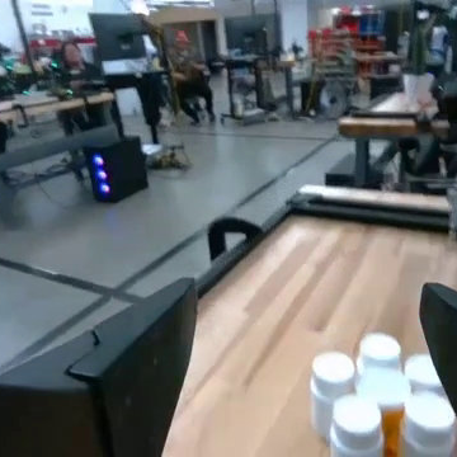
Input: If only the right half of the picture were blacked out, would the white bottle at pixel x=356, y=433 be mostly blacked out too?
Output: yes
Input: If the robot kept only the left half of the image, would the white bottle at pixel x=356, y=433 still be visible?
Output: no
